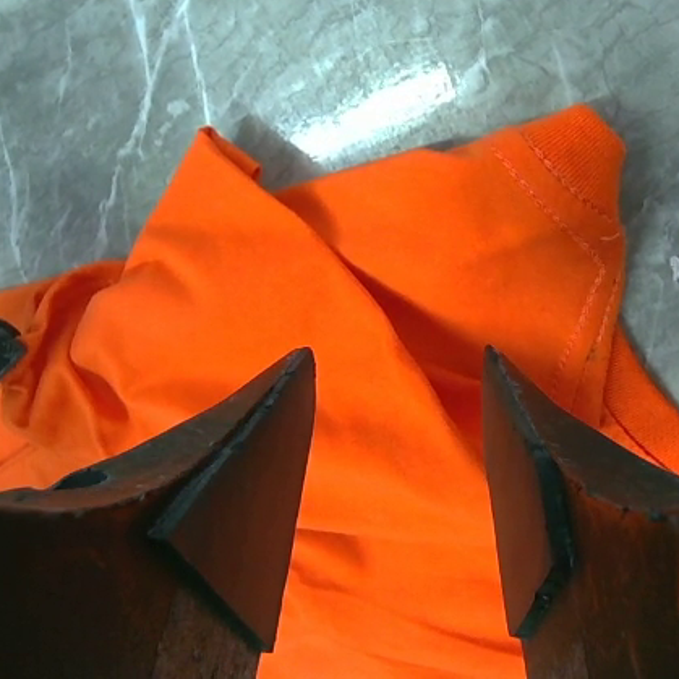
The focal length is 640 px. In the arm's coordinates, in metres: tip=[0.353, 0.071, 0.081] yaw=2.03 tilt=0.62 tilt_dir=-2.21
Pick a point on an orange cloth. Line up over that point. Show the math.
Orange cloth: pixel (399, 264)
Going straight down, the gripper lands at: (452, 298)
Error right in the image ≈ -0.016 m
Error up in the image ≈ 0.010 m
Image right, in the arm's axes = (cos(yaw), sin(yaw)) = (cos(2.03), sin(2.03)) = (-0.443, 0.896)
Image up, in the arm's axes = (-sin(yaw), cos(yaw)) = (-0.896, -0.443)
Move = error right × image right + error up × image up = -0.016 × (-0.443, 0.896) + 0.010 × (-0.896, -0.443) = (-0.002, -0.019) m
New position = tip + move = (0.353, 0.071) + (-0.002, -0.019) = (0.351, 0.052) m
Distance to move = √((-0.002)² + (-0.019)²) = 0.019 m
Lined up to begin with (within 0.02 m)? 0.019 < 0.02, so yes
